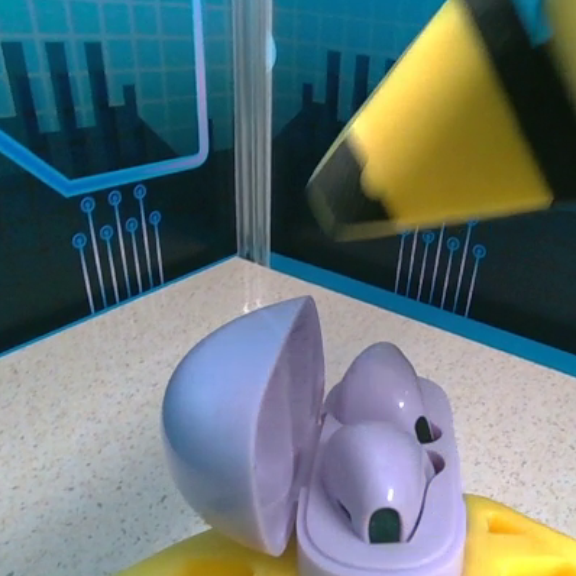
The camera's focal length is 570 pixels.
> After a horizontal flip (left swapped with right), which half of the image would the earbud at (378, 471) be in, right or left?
left
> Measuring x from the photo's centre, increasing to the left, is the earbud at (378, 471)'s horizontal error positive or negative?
negative
